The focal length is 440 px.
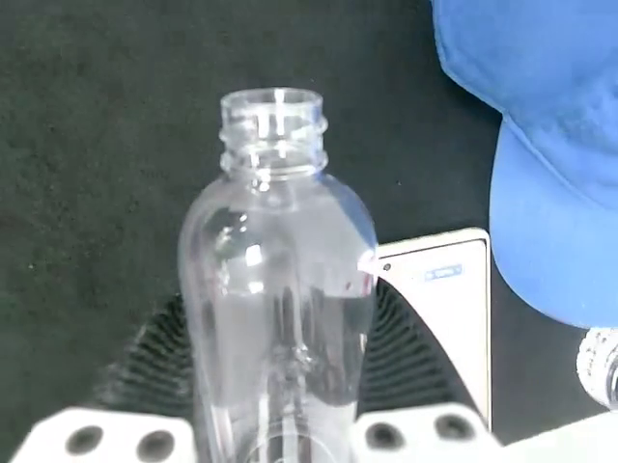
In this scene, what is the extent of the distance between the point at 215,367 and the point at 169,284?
0.365 ft

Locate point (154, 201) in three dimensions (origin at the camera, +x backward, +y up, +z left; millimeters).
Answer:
(-197, 12, 67)

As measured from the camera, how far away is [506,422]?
0.269m

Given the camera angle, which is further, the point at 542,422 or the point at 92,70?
the point at 542,422

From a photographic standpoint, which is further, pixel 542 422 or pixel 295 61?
pixel 542 422

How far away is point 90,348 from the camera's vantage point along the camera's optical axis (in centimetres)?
20.5

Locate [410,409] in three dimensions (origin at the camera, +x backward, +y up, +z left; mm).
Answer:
(-82, -34, -20)

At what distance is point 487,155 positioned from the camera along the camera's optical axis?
0.230 meters

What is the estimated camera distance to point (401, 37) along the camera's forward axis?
0.208 m

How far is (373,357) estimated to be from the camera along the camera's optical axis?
9.7cm

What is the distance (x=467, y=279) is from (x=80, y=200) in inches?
7.73

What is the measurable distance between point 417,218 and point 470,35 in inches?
3.47

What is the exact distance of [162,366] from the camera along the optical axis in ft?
0.306

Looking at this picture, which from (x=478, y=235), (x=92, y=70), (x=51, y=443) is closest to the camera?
(x=51, y=443)

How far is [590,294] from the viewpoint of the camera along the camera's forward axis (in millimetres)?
233

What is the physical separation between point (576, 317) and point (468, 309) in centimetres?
5.8

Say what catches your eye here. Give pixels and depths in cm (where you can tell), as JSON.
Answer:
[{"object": "uncapped clear bottle", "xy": [281, 281]}, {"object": "pale flat card", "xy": [445, 290], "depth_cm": 23.8}]

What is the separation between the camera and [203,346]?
0.342 feet
